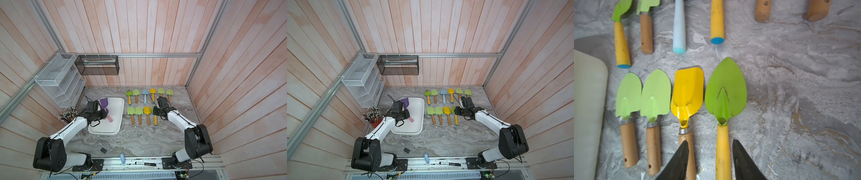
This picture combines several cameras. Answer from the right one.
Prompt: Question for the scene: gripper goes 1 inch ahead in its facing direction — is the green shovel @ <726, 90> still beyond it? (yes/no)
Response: yes

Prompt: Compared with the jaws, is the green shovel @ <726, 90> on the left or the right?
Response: That's right.

